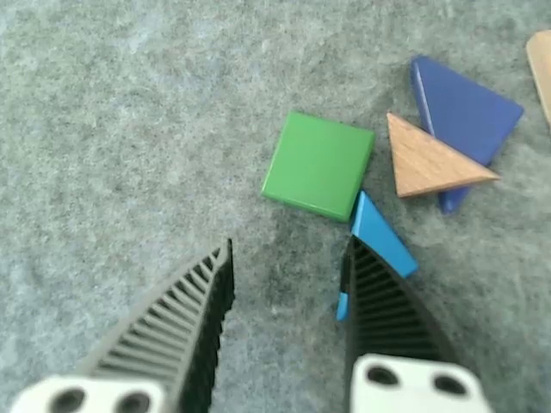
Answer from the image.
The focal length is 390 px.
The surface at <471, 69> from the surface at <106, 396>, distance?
156 mm.
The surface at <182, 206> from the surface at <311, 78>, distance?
69 mm.
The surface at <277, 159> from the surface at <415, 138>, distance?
47 mm.
